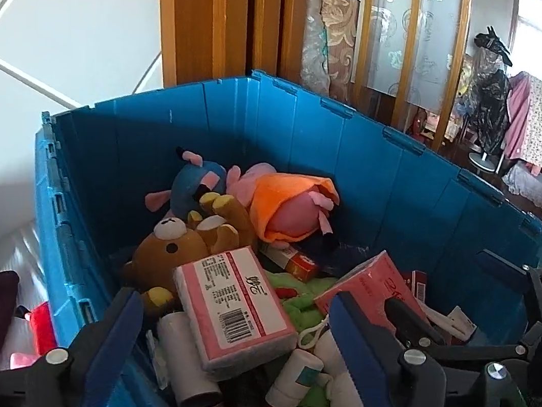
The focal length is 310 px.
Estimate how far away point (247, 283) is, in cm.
29.1
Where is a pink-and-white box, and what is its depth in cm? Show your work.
Pixel: (238, 318)
Edges: (191, 327), (277, 298)
Size in pixels = sqrt((277 - 191)**2 + (327 - 298)**2) = 91 px
Physical size ~ 8.2 cm
Depth = focal length * physical size / size in pixels = 310 * 8.2 / 91 = 27.9 cm
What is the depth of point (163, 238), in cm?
37.9
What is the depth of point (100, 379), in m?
0.07
